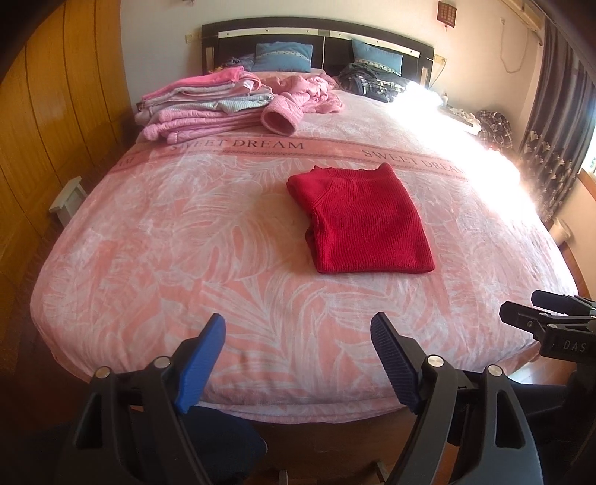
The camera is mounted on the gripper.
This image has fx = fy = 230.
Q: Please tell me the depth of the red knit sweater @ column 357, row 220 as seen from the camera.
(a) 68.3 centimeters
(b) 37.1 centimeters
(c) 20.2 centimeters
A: b
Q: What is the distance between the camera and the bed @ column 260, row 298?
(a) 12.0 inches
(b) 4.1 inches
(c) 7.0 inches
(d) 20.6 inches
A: a
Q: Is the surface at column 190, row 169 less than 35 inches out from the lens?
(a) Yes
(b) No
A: a
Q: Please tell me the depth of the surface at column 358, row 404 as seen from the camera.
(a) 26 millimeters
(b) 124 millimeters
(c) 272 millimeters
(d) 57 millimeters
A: c
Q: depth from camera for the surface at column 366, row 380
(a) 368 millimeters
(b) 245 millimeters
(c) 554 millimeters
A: b
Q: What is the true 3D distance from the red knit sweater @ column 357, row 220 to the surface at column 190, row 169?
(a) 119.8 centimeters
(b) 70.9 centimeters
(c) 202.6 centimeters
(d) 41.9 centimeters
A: d
